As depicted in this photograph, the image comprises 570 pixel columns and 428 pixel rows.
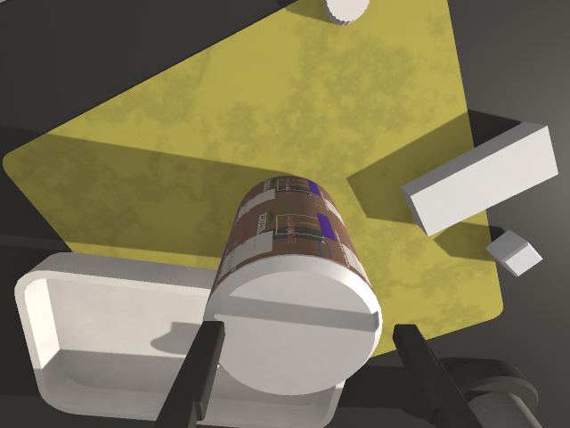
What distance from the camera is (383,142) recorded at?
7.80 inches

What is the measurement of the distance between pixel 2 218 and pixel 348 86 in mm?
259

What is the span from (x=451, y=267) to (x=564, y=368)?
0.592ft

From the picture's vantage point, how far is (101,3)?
166 mm

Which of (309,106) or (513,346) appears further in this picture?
(513,346)

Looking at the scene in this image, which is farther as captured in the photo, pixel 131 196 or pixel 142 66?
pixel 131 196

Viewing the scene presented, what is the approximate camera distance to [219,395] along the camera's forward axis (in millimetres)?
292

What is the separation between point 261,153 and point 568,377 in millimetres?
369

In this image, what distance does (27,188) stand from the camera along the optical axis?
0.208 m

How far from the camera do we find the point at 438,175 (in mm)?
197

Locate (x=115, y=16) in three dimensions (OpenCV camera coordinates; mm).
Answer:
(-95, -111, 169)

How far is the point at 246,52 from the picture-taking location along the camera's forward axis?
0.176 meters

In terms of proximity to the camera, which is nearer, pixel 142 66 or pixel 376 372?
pixel 142 66

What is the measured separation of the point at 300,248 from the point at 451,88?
15.1 centimetres

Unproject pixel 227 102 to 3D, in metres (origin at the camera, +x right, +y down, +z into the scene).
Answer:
(-0.036, -0.070, 0.187)

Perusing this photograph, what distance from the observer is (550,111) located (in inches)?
7.58

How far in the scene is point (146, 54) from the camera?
0.177m
